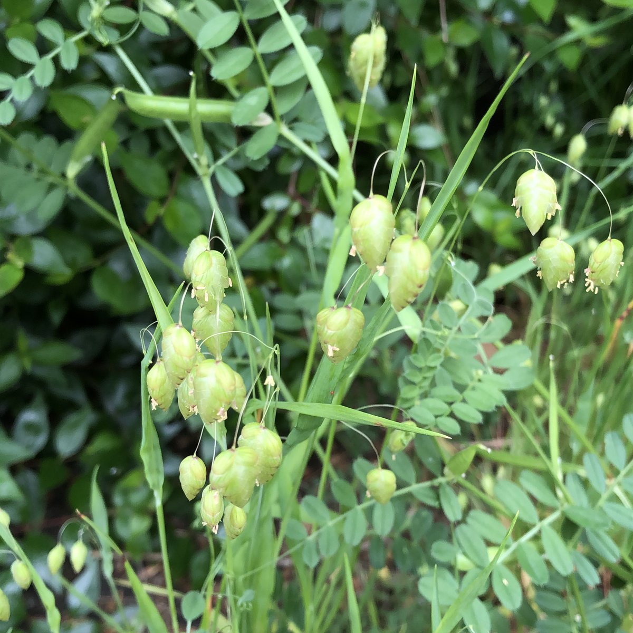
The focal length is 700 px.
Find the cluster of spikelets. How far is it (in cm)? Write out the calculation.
Pixel: (555, 248)
Opposite edges: (517, 181), (601, 287)
Span in pixels = sqrt((601 - 517)**2 + (287 - 181)**2) = 135 px
Real span ~ 3.5 cm
Depth = focal length * real span / span in pixels = 700 * 3.5 / 135 = 18.1 cm
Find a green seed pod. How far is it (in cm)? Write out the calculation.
Pixel: (373, 229)
Opposite edges: (371, 269), (373, 195)
Span in pixels = sqrt((373 - 371)**2 + (269 - 195)**2) = 74 px
Real span ~ 1.6 cm
Depth = focal length * real span / span in pixels = 700 * 1.6 / 74 = 15.1 cm
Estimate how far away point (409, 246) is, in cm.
15.0
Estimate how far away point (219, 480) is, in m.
0.16
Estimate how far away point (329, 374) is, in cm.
17.8
